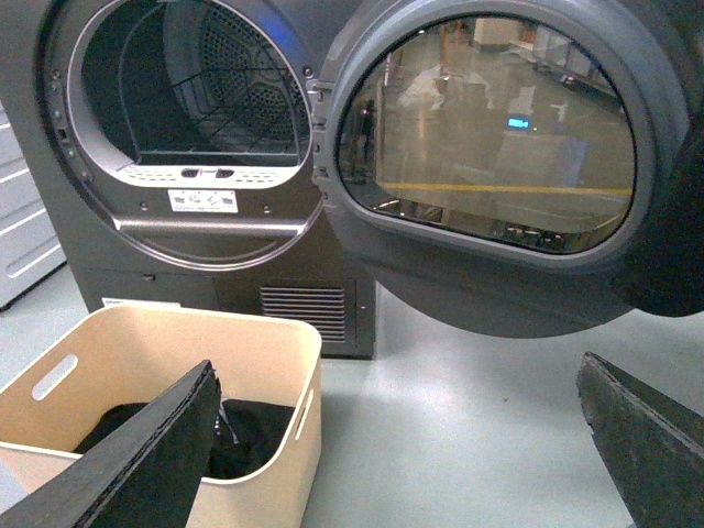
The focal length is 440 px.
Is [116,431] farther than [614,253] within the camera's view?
No

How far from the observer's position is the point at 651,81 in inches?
13.69

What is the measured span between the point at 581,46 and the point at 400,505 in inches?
23.60

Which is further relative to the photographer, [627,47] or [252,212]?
[252,212]

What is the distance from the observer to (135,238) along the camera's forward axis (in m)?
0.802

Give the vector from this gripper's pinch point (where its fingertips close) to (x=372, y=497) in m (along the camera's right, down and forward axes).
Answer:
(0.021, 0.310, 0.534)

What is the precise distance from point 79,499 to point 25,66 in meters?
0.804

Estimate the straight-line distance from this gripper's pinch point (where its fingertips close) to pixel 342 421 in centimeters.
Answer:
69.6

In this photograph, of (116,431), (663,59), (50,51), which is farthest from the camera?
(50,51)

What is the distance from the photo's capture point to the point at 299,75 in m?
0.609

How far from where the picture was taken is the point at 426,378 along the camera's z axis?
84.1 centimetres

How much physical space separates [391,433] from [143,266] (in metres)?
0.539

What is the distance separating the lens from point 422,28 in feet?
1.453

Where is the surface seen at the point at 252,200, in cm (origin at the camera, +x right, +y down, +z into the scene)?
(-17.2, -11.8, 75.4)

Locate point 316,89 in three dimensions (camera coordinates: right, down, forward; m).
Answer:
(-0.046, -0.229, 0.557)

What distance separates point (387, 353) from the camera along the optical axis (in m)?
0.900

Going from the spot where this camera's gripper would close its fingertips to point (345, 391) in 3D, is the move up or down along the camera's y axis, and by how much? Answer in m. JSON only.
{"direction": "down", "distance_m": 0.205}

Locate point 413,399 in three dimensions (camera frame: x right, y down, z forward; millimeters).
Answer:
(111, 238, 800)

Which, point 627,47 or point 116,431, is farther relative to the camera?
point 627,47

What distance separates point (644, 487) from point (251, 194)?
0.727 metres

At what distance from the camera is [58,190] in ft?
2.473

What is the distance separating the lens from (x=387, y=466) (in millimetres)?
681

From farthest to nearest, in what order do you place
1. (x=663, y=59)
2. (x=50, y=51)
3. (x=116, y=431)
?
(x=50, y=51) > (x=663, y=59) > (x=116, y=431)

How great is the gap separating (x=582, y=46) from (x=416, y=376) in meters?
0.628

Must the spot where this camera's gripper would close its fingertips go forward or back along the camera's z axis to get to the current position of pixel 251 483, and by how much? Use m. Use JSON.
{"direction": "forward", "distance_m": 0.341}

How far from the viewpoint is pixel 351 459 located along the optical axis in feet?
2.267

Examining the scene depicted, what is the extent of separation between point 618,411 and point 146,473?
87 millimetres
